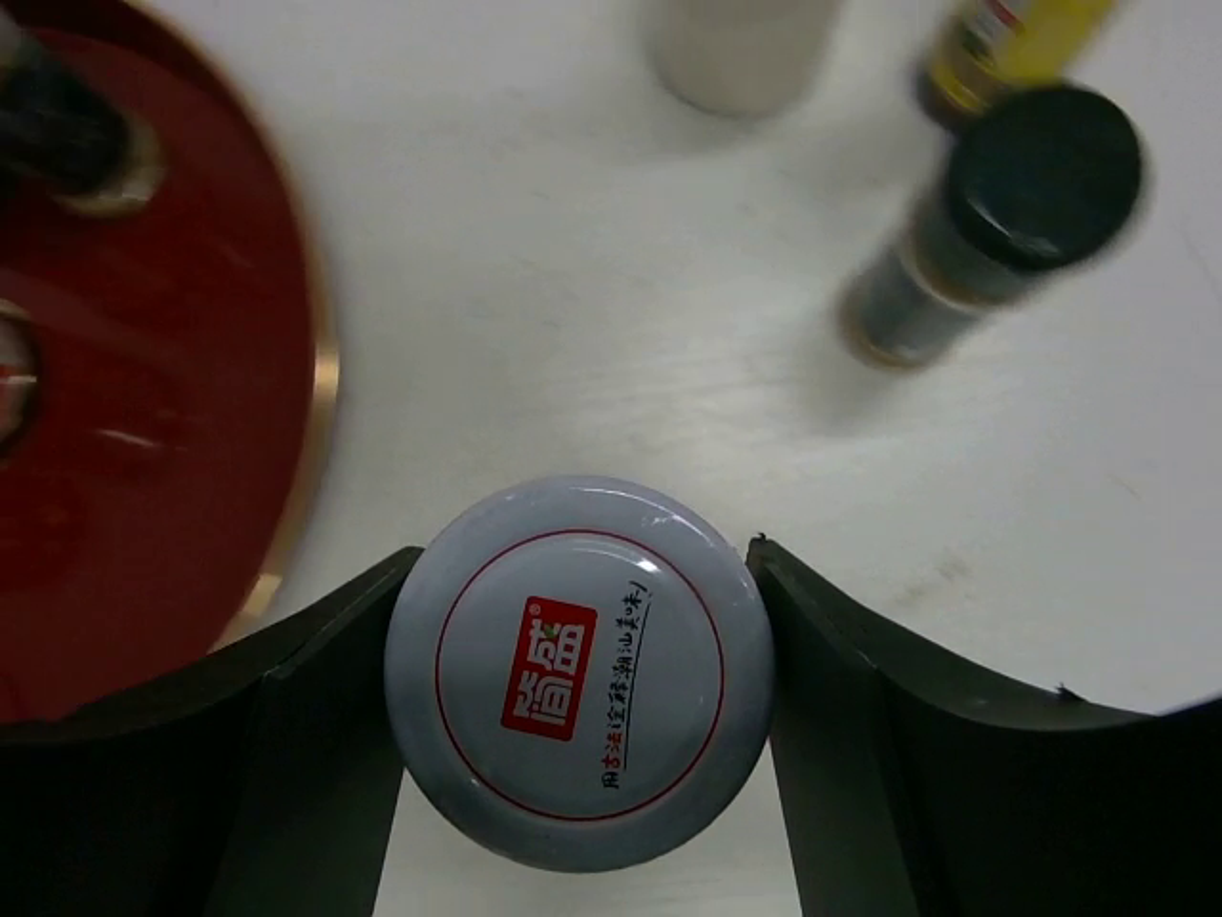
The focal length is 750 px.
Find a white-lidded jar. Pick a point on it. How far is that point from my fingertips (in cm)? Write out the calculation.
Where the fingertips would meet: pixel (589, 562), depth ≈ 14.9 cm
White-lidded jar: pixel (577, 669), depth ≈ 10.0 cm
Forward = object depth - fingertip depth = 10.0 - 14.9 = -4.9 cm
Right of the fingertips ≈ 0.0 cm
Down from the fingertips ≈ 0.8 cm
Total distance = √(forward² + right² + down²) = √((-4.9)² + 0.0² + 0.8²) = 5.0 cm
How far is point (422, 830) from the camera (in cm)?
24.4
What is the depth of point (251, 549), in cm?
25.1
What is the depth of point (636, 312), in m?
0.259
